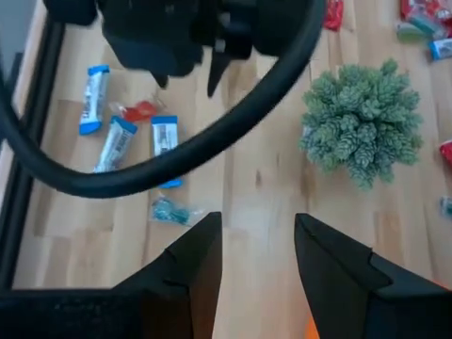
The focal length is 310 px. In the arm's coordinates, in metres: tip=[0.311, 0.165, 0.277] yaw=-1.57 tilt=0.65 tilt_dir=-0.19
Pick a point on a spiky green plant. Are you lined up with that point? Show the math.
Spiky green plant: at (363, 121)
Where the gripper would land, going straight down: (208, 252)
Error right in the picture ≈ 0.161 m
Error up in the picture ≈ 0.137 m
Picture right, in the arm's axes = (cos(yaw), sin(yaw)) = (cos(-1.57), sin(-1.57)) = (0.001, -1.000)
Picture up, in the arm's axes = (-sin(yaw), cos(yaw)) = (1.000, 0.001)
Move = error right × picture right + error up × picture up = 0.161 × (0.001, -1.000) + 0.137 × (1.000, 0.001) = (0.137, -0.161) m
Target = tip + move = (0.311, 0.165) + (0.137, -0.161) = (0.448, 0.004) m
Length of the move = √(0.137² + (-0.161)²) = 0.211 m
Lined up (within 0.02 m)? 0.211 ≥ 0.02, so no
